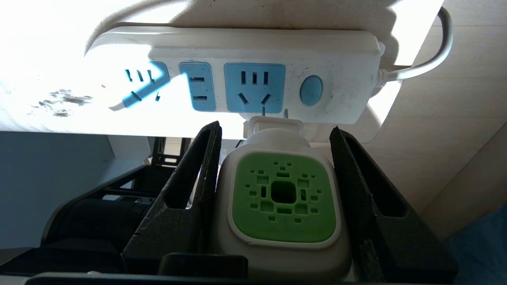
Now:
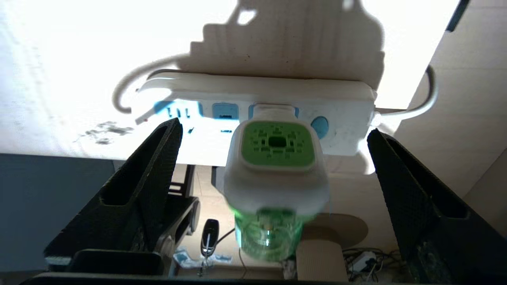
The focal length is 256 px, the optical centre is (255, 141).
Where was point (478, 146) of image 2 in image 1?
[483, 110]
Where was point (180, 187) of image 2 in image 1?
[175, 160]
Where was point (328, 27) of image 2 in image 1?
out of view
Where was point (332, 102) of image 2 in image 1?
[326, 58]
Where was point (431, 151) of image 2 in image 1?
[434, 116]
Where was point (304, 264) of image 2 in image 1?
hidden
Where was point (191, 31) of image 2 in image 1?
out of view
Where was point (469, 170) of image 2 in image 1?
[471, 135]
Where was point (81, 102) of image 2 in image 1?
[24, 66]
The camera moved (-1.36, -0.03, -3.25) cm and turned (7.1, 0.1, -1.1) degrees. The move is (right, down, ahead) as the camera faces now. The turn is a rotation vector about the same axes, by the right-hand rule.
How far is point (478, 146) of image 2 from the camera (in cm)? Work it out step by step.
Match in image 1: (483, 110)
Lens distortion: small
With the camera's turn undone = (483, 110) rotated by (-7.1, -0.1, 1.1) degrees = (481, 146)
Parallax in x = 481 - 478 = 3 px, too small to triangulate
Estimated depth ~ 116.4 cm
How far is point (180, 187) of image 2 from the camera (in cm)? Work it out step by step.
Match in image 1: (175, 160)
Lens distortion: small
With the camera's turn undone = (175, 160) rotated by (-7.1, -0.1, 1.1) degrees = (172, 191)
Parallax in x = 172 - 180 = -8 px, too small to triangulate
Estimated depth ~ 85.3 cm
